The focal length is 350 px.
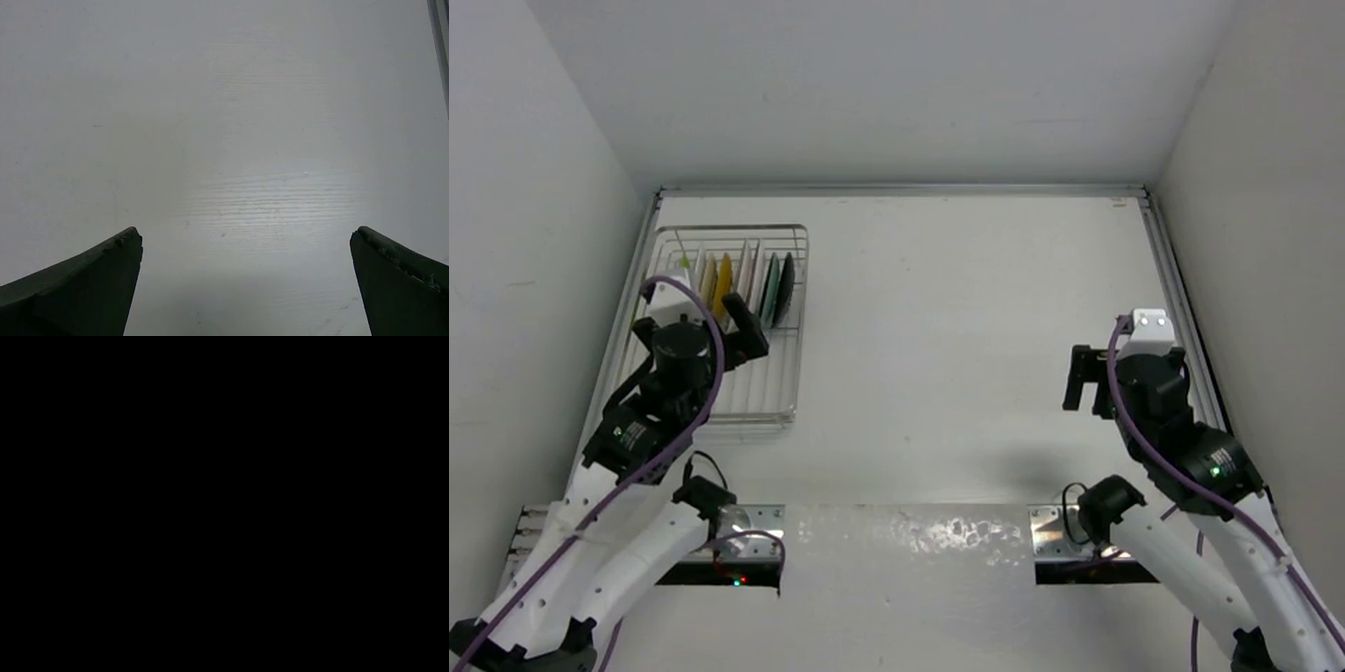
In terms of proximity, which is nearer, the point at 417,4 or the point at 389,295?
the point at 389,295

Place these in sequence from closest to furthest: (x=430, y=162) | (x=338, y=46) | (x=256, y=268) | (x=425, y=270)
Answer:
(x=425, y=270) → (x=256, y=268) → (x=430, y=162) → (x=338, y=46)

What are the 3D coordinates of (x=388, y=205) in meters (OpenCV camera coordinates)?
(0.176, 0.041, 0.359)

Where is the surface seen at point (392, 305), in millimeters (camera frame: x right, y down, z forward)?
(51, 42, 100)

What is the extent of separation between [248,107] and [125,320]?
0.291m

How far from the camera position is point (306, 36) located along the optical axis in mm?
405

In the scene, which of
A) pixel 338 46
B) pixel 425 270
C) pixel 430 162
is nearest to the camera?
pixel 425 270

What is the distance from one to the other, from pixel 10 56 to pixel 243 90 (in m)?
0.260

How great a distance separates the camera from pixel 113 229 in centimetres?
35.4

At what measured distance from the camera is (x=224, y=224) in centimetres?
35.4

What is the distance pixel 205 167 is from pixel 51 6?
0.856 feet

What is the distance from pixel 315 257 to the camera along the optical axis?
34.6cm

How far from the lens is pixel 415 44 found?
0.405 m

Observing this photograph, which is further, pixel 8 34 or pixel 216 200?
pixel 8 34

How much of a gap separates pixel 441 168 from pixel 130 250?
366 mm

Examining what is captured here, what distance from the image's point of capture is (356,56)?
40.1cm

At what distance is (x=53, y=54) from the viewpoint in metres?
0.399

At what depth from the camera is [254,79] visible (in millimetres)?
392

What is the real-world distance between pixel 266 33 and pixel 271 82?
2.47 inches

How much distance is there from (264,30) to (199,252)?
0.862ft

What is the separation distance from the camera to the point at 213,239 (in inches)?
13.82

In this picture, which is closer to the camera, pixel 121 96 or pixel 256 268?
pixel 256 268

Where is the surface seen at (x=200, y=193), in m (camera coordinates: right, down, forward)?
(-0.025, 0.029, 0.362)
